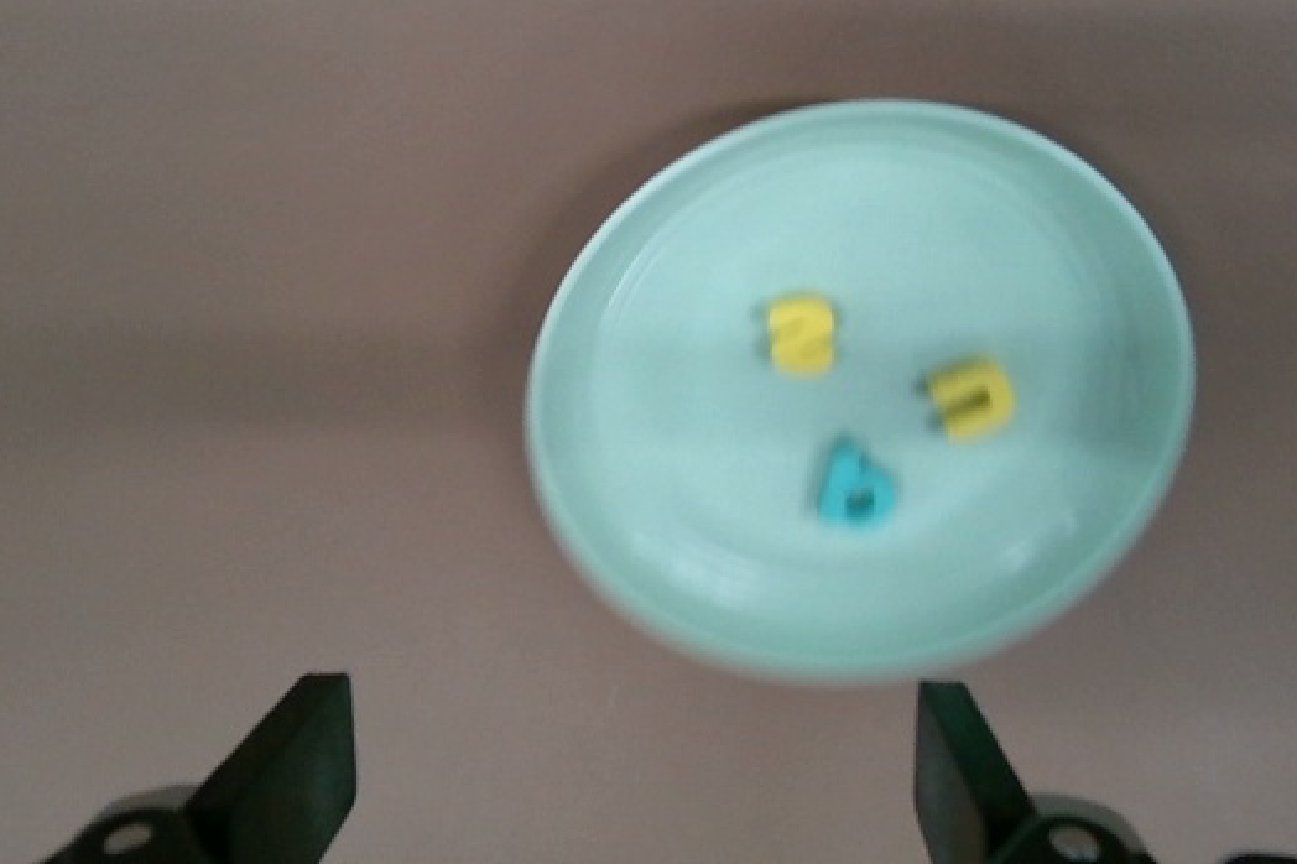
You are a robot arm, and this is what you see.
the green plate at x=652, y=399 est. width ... 198 millimeters
